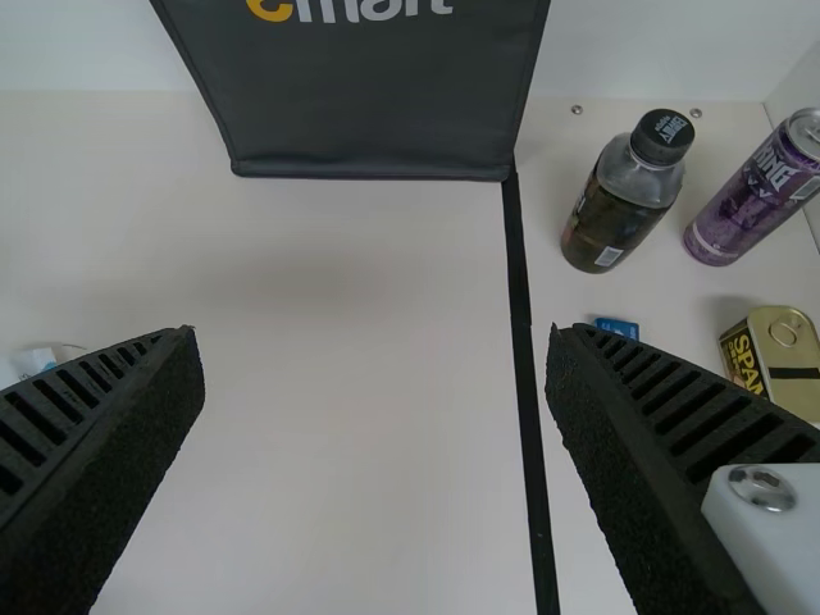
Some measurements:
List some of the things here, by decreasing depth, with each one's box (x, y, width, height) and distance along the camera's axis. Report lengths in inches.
- small blue packet: [594, 318, 45, 23], 17.9 in
- small white packet: [9, 345, 77, 36], 17.7 in
- black emart bag: [151, 0, 399, 181], 17.3 in
- gold spam can: [719, 306, 101, 117], 16.5 in
- purple beverage can: [683, 109, 137, 157], 15.2 in
- plastic bottle: [561, 109, 133, 164], 15.0 in

